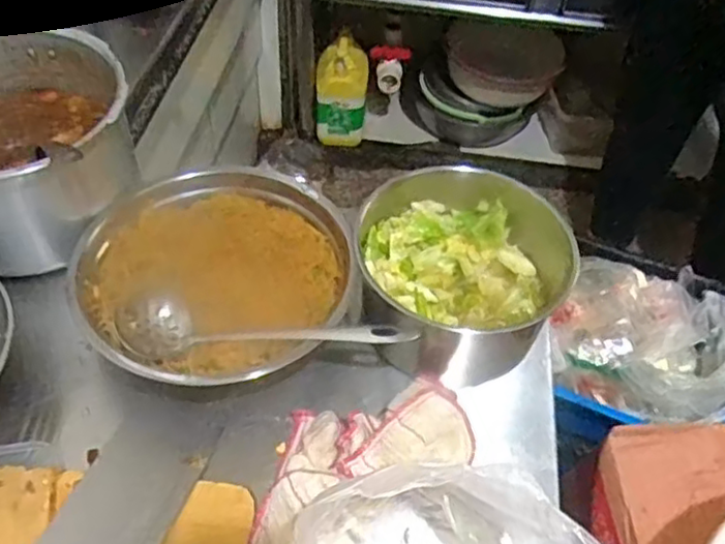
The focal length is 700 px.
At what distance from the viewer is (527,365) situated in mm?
644

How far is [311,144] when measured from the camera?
1868mm

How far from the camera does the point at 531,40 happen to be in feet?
5.88

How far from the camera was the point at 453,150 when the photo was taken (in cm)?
195.1

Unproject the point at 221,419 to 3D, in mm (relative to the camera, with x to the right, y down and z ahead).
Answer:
(-127, 133, 629)

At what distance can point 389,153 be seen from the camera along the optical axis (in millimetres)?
1955

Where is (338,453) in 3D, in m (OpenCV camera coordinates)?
(-0.019, 0.148, 0.571)

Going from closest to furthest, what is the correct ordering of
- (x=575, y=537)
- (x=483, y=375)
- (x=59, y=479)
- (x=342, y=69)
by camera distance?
(x=575, y=537)
(x=59, y=479)
(x=483, y=375)
(x=342, y=69)

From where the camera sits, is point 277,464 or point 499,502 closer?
point 499,502

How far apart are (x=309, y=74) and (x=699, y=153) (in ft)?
3.28

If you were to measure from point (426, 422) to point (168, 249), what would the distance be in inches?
11.63

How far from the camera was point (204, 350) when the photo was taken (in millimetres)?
604

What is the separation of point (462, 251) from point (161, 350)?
0.966 ft

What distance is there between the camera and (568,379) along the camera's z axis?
3.400 feet

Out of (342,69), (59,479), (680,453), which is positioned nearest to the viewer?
(59,479)

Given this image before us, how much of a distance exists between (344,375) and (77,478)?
256mm

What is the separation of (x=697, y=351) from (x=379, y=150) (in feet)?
3.58

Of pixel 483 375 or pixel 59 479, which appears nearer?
pixel 59 479

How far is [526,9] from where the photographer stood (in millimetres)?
1576

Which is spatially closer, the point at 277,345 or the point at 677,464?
the point at 277,345

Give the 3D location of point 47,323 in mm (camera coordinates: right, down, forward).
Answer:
(-300, 49, 664)

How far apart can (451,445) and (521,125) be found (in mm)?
1474

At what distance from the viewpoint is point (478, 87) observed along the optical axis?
1858 millimetres
